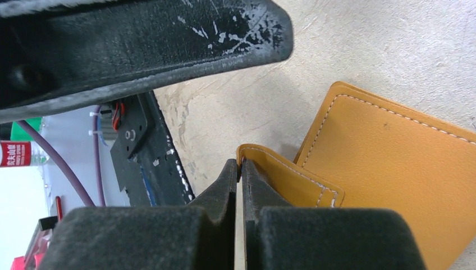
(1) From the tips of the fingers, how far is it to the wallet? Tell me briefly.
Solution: The distance from the fingertips to the wallet is 0.077m.
